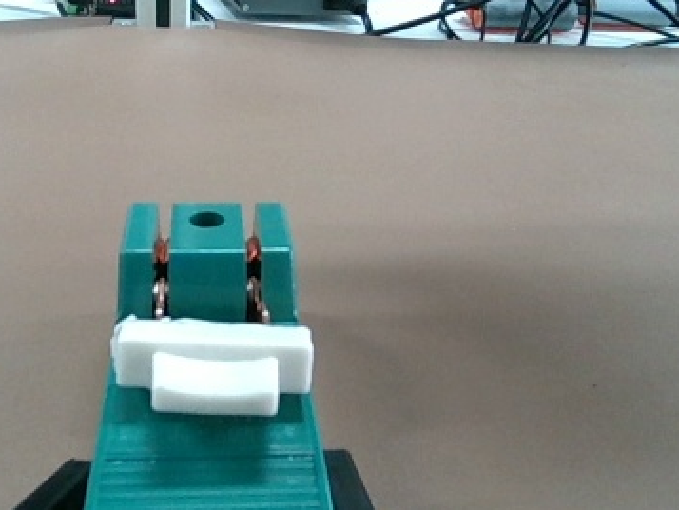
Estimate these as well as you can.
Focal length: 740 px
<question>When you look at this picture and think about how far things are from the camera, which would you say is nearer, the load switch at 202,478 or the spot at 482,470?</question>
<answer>It looks like the load switch at 202,478 is nearer.</answer>
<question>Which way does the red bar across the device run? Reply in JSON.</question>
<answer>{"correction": "the bar is white, not red", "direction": "left to right"}</answer>
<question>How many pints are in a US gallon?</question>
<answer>There are 8 US pints in a US gallon.</answer>
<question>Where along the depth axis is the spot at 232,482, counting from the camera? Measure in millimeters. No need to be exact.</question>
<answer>Maybe 129 mm.</answer>
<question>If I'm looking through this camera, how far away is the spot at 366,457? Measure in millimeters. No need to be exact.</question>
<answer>183 mm or so.</answer>
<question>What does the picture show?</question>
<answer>A green plastic device with a white bar and copper-colored metal contacts is seen in front of a plain brownish surface, with cables and equipment along the top edge.</answer>
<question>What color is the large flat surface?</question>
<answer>Tan or light brown</answer>
